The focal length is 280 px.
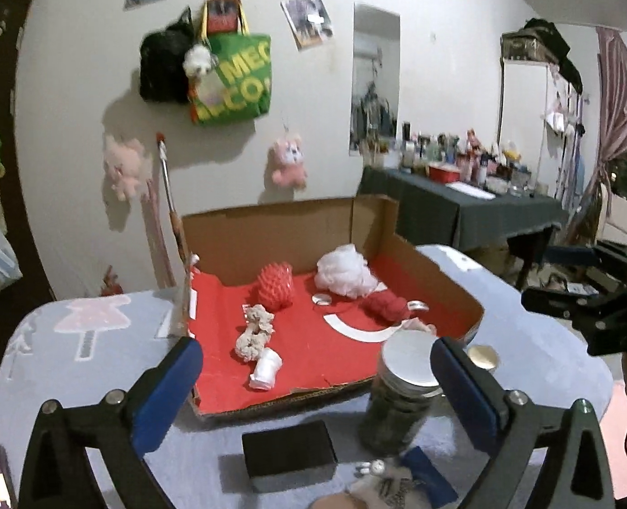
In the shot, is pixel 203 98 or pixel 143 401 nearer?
pixel 143 401

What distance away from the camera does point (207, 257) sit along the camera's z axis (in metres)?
0.421

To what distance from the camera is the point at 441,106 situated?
1.404 m

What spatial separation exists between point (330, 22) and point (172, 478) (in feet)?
5.181

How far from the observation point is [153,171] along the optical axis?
1.054 m

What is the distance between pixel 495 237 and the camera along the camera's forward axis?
1.015 metres

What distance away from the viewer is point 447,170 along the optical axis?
1.122 m

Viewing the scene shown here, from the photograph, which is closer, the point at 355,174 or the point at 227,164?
the point at 227,164

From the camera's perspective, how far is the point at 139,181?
1017mm

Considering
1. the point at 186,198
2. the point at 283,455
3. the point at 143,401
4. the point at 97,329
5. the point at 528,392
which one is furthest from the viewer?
the point at 186,198

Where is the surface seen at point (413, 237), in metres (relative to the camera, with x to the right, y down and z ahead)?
(0.424, -0.074, 1.120)

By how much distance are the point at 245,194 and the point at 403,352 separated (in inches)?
47.56

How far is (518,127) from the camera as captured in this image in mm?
1445

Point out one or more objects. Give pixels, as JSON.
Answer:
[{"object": "table", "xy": [67, 366]}]

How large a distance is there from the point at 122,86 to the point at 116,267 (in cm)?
88.4

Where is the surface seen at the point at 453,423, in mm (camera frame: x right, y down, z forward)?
(153, 185, 235)

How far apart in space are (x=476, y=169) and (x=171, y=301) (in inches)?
60.16

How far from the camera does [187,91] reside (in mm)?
851
